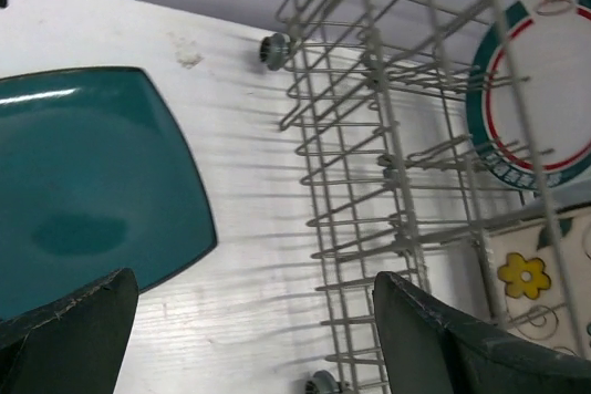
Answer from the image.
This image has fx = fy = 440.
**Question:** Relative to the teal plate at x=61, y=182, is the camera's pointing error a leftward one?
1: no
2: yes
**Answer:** 1

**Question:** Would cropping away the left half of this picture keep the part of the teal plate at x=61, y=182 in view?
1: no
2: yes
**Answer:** 1

